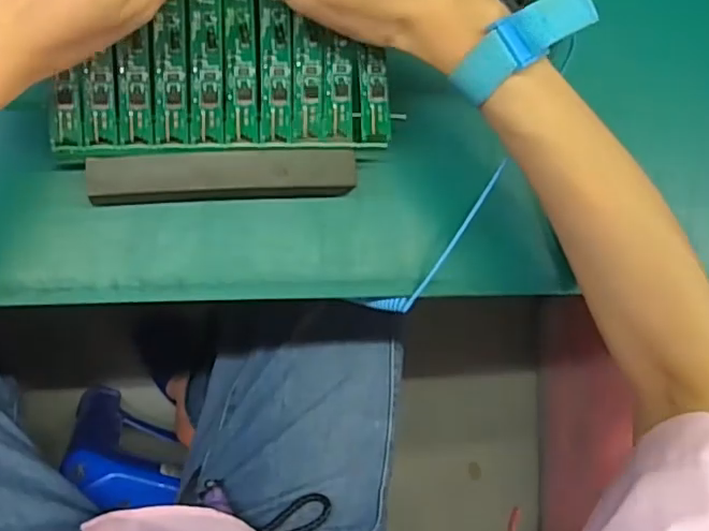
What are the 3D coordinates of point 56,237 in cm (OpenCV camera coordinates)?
(-14.8, -1.6, 30.6)

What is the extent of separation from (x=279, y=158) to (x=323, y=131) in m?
0.027

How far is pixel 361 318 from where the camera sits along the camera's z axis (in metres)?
0.562

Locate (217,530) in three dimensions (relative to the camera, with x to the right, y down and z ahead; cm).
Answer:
(-9.4, 19.9, 46.0)

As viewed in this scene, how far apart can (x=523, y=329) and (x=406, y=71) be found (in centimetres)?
82.9

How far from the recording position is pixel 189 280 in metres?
0.323

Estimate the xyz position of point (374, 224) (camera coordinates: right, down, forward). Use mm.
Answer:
(11, -21, 350)

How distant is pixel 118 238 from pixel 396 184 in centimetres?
15.0

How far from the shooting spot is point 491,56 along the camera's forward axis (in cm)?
28.0

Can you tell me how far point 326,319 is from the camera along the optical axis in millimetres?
555

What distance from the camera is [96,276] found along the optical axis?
307 mm

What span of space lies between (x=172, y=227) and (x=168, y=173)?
0.031 meters

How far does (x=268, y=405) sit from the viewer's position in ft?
1.786

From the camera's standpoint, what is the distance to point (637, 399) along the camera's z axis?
1.023 ft

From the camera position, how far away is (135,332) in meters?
1.018

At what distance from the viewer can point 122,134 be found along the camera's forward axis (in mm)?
292
